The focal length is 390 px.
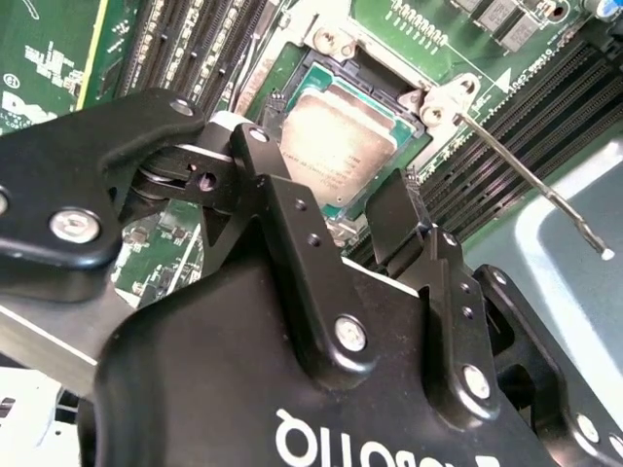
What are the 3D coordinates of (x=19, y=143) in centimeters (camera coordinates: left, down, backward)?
(5.1, -1.5, -6.7)

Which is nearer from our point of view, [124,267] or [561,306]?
[561,306]

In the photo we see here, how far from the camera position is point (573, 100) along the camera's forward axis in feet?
0.440

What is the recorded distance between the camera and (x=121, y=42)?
0.115 meters

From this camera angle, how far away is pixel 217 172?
0.353 feet

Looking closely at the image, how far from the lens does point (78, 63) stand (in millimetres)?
132

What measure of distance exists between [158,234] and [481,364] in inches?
6.11

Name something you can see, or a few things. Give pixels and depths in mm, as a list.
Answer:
- cpu [337,141]: 141 mm
- thin locking lever [525,175]: 105 mm

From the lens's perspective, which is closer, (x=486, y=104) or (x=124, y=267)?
(x=486, y=104)

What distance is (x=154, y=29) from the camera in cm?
12.1

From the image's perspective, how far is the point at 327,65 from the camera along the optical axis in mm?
126

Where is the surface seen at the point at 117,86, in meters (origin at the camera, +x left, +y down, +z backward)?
(0.067, -0.051, -0.133)

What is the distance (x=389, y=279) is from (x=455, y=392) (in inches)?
1.49

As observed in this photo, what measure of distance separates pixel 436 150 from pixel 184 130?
3.78 inches

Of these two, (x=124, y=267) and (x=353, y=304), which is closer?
(x=353, y=304)

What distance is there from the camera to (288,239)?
79mm

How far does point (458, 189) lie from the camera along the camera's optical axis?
6.33 inches

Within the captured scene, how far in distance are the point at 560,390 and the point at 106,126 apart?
0.121 metres
